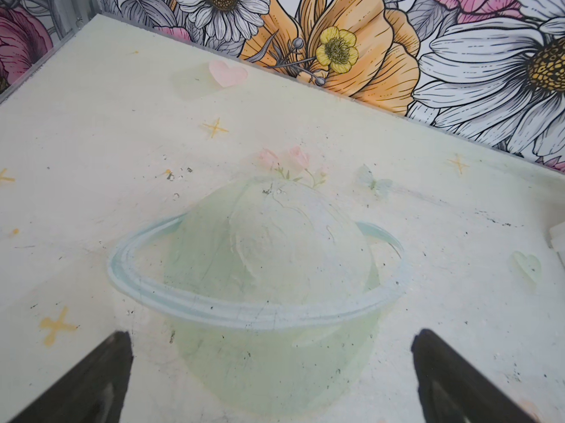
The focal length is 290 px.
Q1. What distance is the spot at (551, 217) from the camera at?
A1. ~39.0 cm

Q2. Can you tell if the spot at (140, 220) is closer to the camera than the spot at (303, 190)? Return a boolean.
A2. True

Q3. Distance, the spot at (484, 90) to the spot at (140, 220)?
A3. ~45.3 cm

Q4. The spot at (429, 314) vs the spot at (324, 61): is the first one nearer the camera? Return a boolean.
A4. True

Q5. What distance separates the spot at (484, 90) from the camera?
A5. ~38.8 cm

